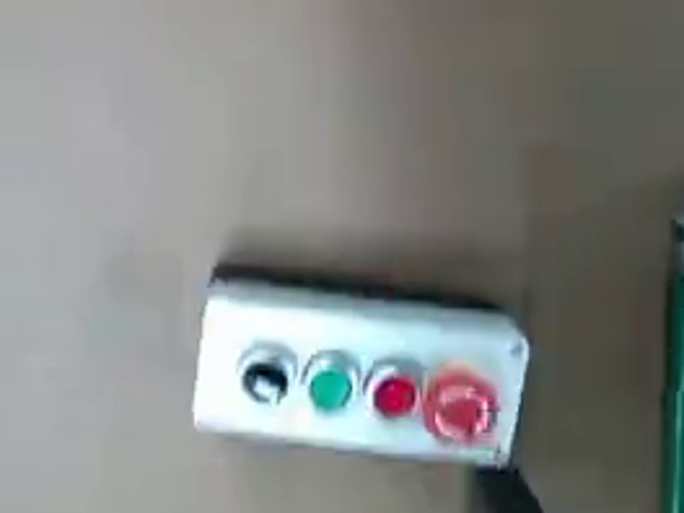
Q1. Does the control box @ column 307, row 364 fit in 20 centimetres of space side to side?
A1. Yes.

Q2. What's the distance between the control box @ column 307, row 364 and the round red button @ column 462, row 400? Use cm.
A2. 8.0 centimetres.

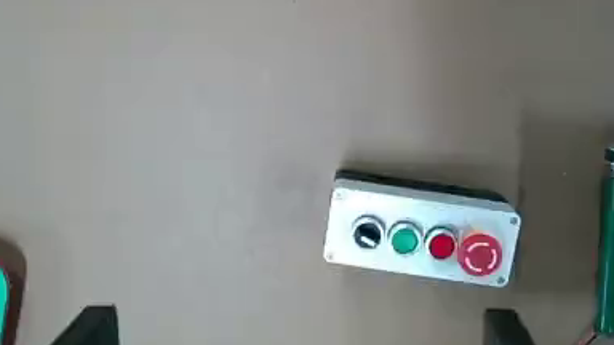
Q3. What's the distance between the round red button @ column 480, row 256 and the control box @ column 390, row 224? Use cm.
A3. 8.2 centimetres.

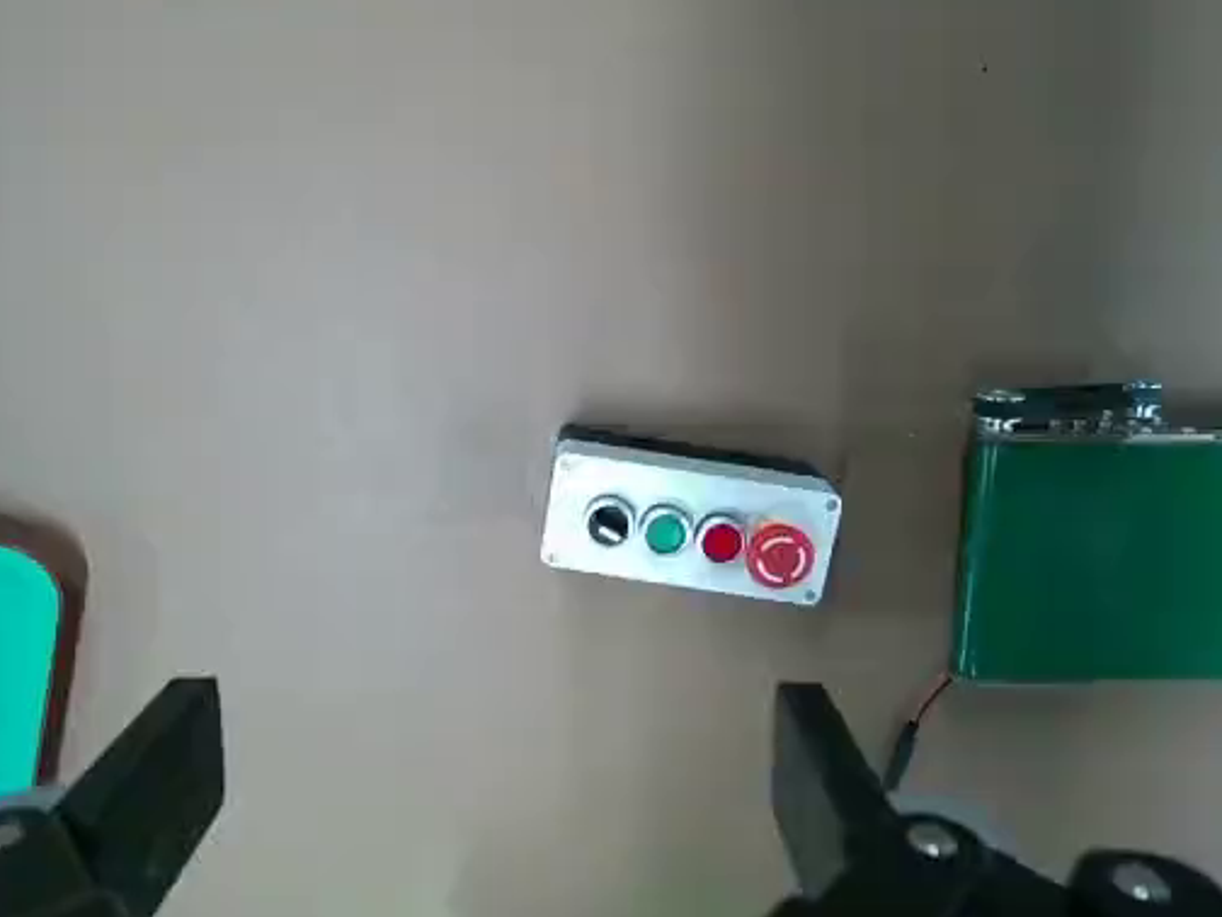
Q4. What's the distance between the round red button @ column 779, row 549 and the control box @ column 638, row 510? Use cm.
A4. 8.3 centimetres.

